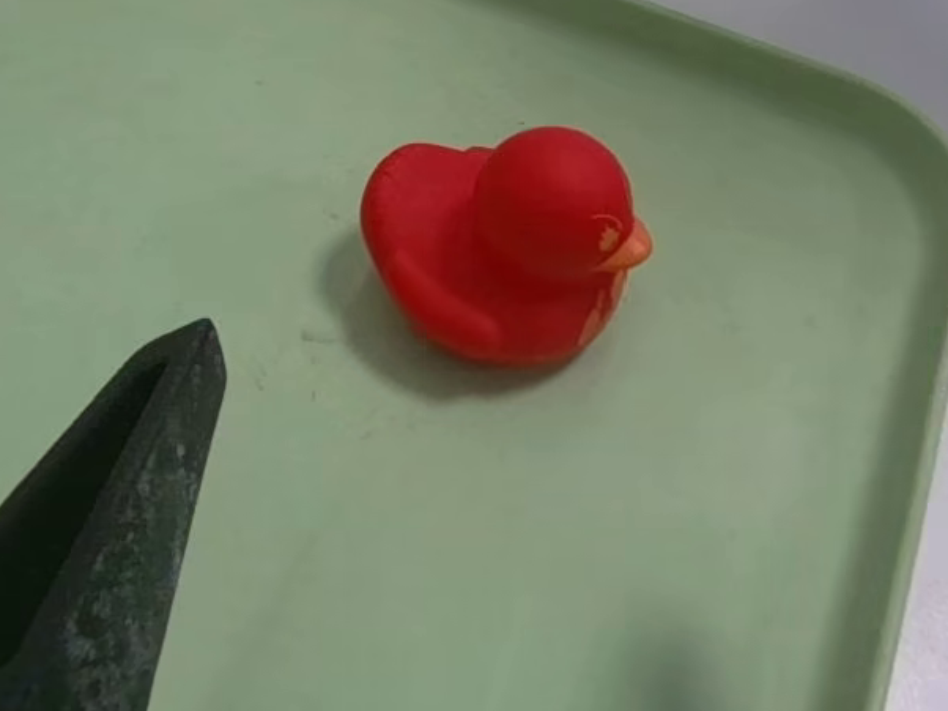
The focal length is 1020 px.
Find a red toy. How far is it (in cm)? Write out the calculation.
Pixel: (506, 241)
Edge pixels: (377, 266), (646, 232)
Size in the image = √((646 - 377)² + (266 - 232)²) = 271 px
Real size ≈ 4.8 cm
Distance = focal length · real size / size in the image = 1020 · 4.8 / 271 = 18.1 cm
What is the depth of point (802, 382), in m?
0.20
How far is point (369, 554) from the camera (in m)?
0.17
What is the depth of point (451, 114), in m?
0.23
